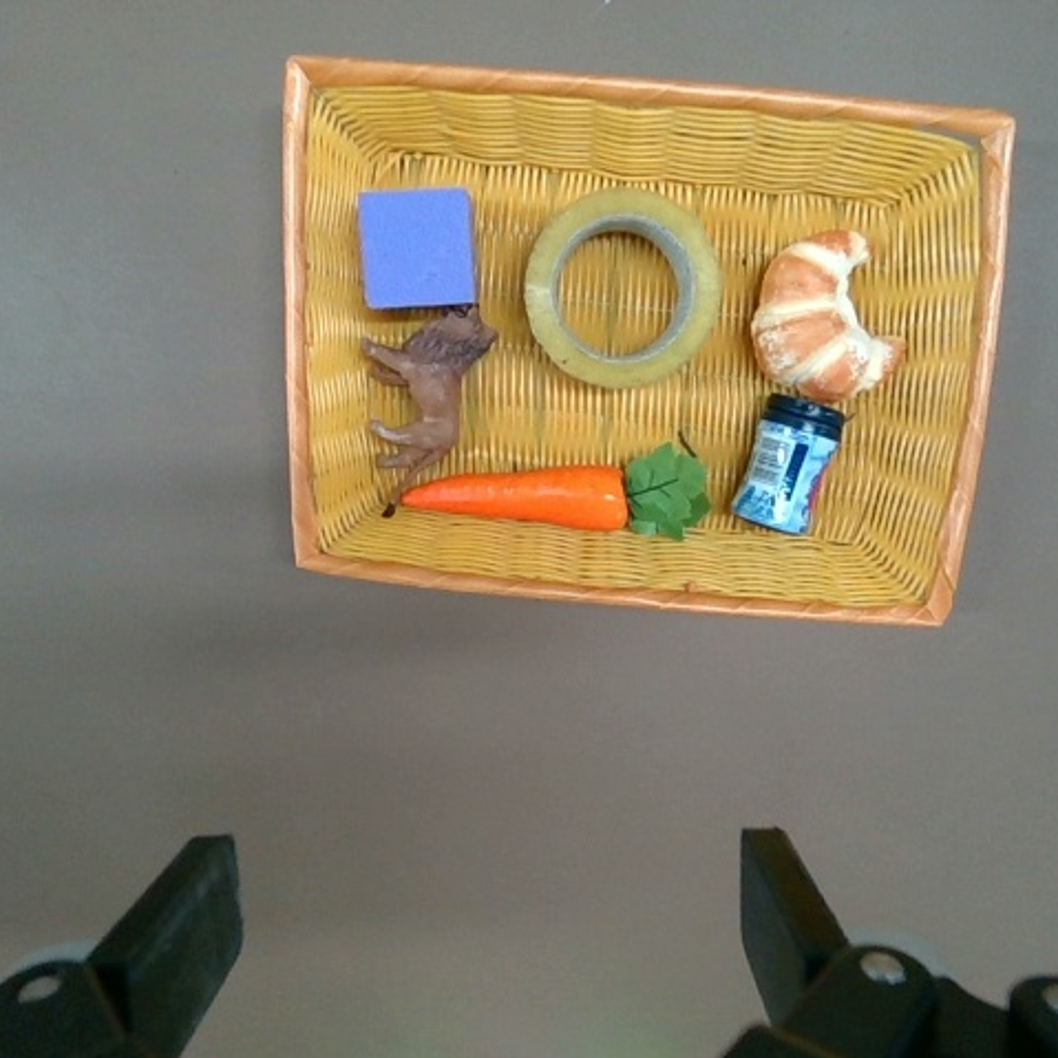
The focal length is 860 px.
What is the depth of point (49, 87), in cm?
51.7
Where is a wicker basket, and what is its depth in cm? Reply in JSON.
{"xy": [776, 166], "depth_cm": 49.1}
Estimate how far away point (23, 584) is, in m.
0.577
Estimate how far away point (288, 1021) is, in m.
0.636
